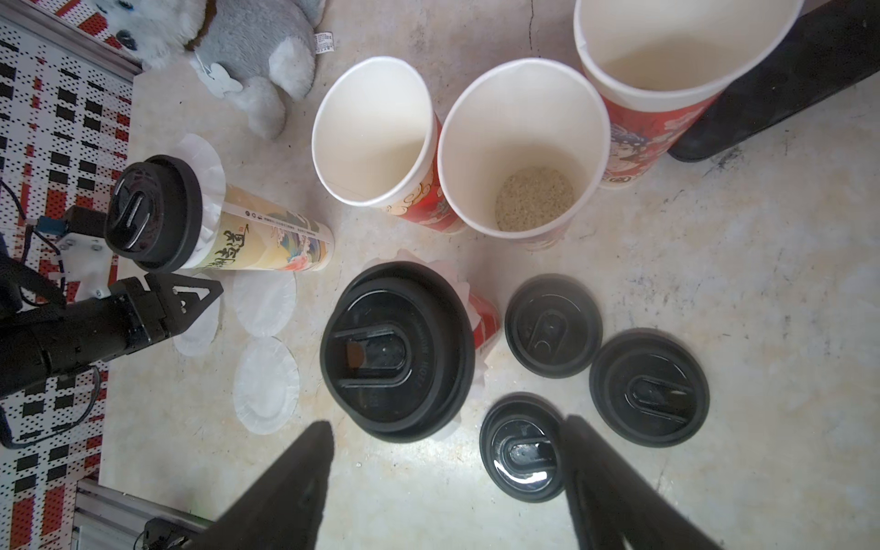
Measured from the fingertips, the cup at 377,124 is 22.0cm away.
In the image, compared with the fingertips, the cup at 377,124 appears higher.
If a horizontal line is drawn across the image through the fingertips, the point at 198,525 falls below it.
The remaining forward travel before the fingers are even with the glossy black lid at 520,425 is 13.7cm.
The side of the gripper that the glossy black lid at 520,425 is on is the right.
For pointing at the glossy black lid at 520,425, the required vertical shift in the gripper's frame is down.
